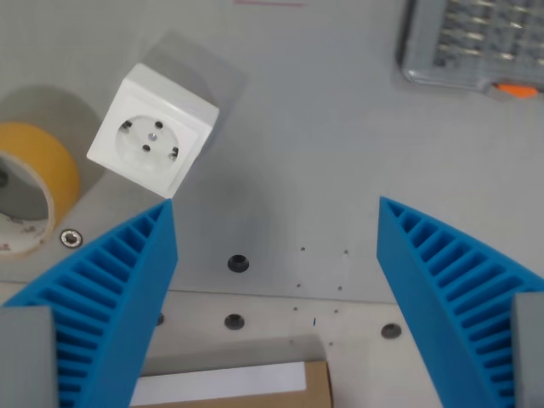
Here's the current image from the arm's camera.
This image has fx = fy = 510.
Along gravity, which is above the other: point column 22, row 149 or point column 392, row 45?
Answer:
point column 22, row 149
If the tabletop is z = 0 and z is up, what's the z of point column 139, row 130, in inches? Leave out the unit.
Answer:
1.3
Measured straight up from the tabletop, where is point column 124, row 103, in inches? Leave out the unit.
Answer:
1.9
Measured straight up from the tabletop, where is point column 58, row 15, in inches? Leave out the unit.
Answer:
0.0
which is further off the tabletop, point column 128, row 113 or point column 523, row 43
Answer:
point column 128, row 113
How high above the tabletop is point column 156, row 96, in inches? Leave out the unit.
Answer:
1.8
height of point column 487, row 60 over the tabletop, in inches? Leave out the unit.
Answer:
0.6
